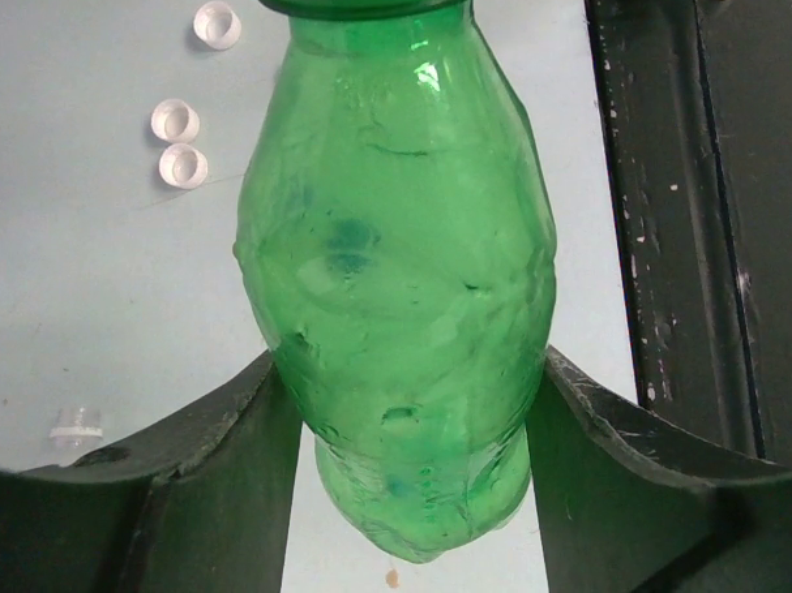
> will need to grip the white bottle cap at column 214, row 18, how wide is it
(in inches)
It measures about 1.2 in.
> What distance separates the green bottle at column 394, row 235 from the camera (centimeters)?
About 8.3 cm from the camera.
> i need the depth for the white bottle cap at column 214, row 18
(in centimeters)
41.0 cm from the camera.
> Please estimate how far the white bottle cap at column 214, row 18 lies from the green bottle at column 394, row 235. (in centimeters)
My estimate is 40.6 cm.
